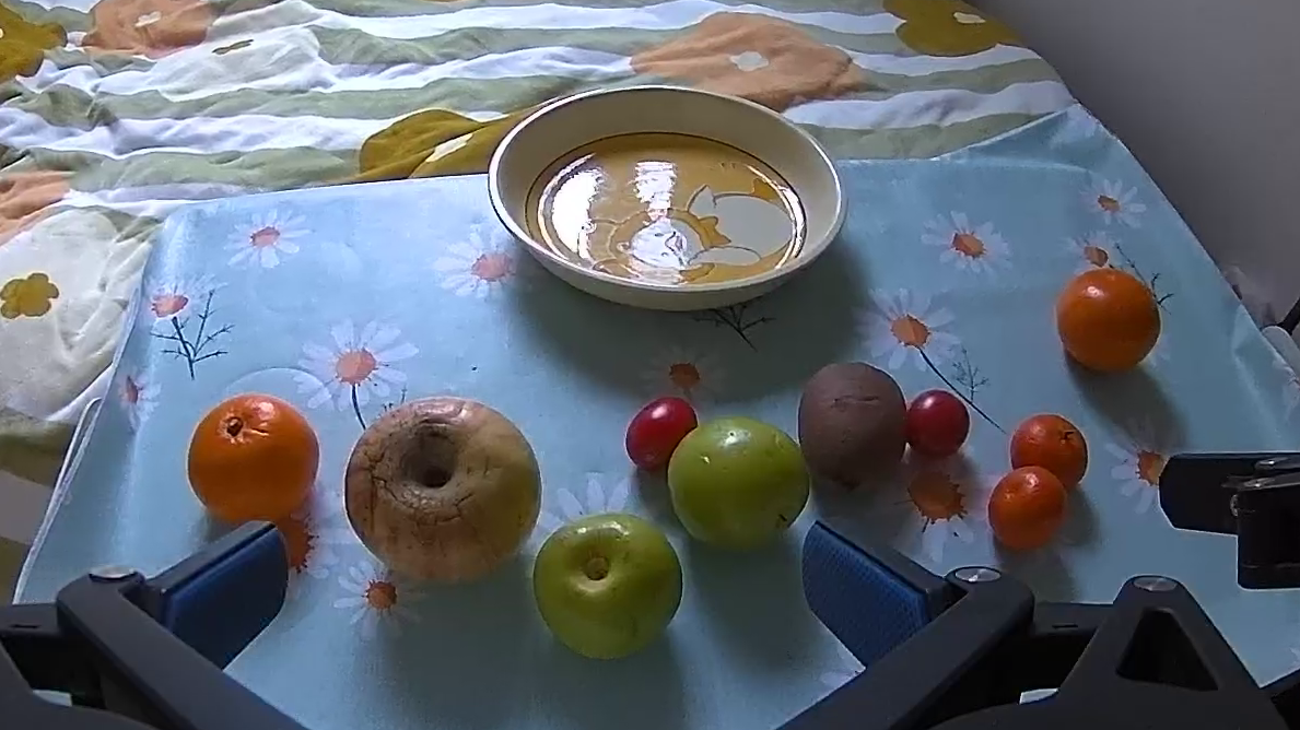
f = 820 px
Q1. Suppose the image is a map with north at the top. Is the small green apple near (x=609, y=579) north of the kiwi?
A1. No

Q2. If you trim the photo inward from its left edge, which gets cut off first, the small green apple near (x=609, y=579) or the kiwi?
A2. The small green apple

Q3. Seen from in front of a backlit sign showing this photo, does the small green apple near (x=609, y=579) appear to the right or left of the kiwi?
A3. Left

Q4. For a person standing where the camera is and facing the same way, which hand, right or left, is farther from the daisy-print cloth near (x=402, y=293)?
A4. Right

